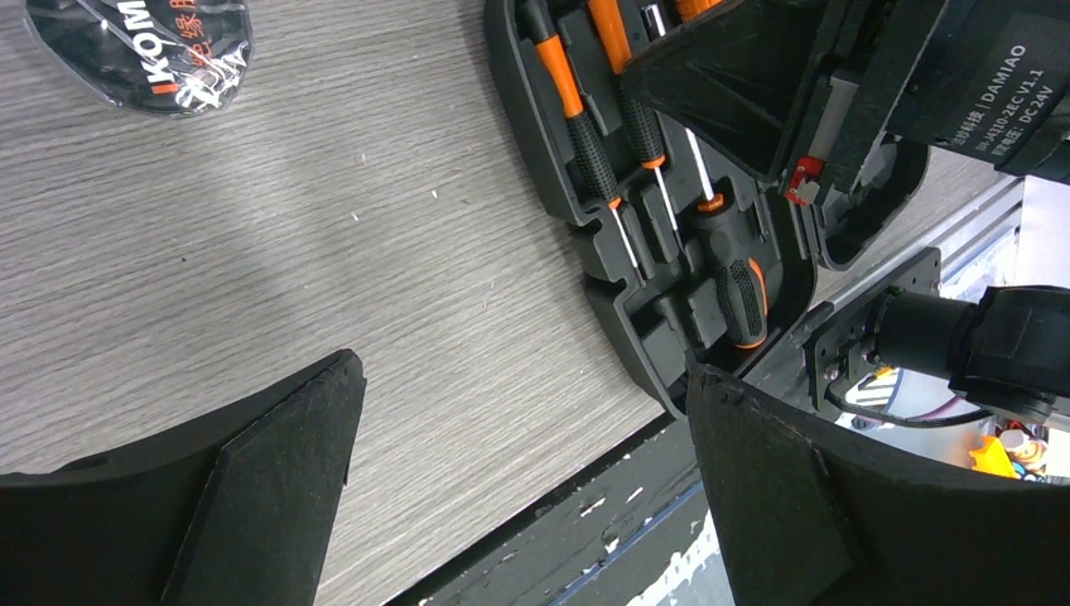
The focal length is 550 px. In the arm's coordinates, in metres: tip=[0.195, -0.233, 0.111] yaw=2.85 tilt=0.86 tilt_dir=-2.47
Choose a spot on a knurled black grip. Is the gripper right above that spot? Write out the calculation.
Knurled black grip: at (596, 169)
Where the gripper would land: (396, 308)
Gap right in the image ≈ 0.085 m
Gap up in the image ≈ 0.058 m
Image right, in the arm's axes = (cos(yaw), sin(yaw)) = (cos(2.85), sin(2.85)) = (-0.958, 0.287)
Image up, in the arm's axes = (-sin(yaw), cos(yaw)) = (-0.287, -0.958)
Move = gap right × image right + gap up × image up = 0.085 × (-0.958, 0.287) + 0.058 × (-0.287, -0.958) = (-0.098, -0.031) m
Goal = tip + move = (0.195, -0.233) + (-0.098, -0.031) = (0.097, -0.264) m
Distance to move = √((-0.098)² + (-0.031)²) = 0.103 m
Lined up (within 0.02 m)? 0.103 ≥ 0.02, so no
